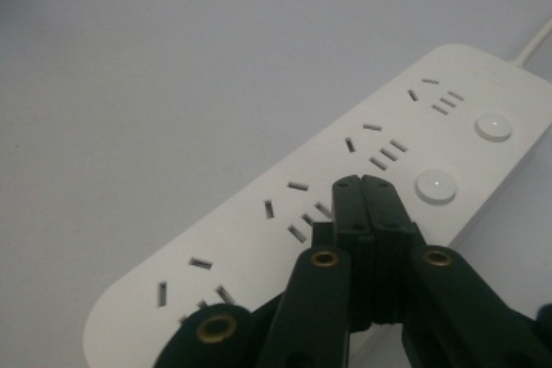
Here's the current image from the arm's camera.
After exchanging the two side halves of this picture, would the right half contain the power strip?
no

Because of the power strip, which side of the frame is the risky lane, left or right?
right

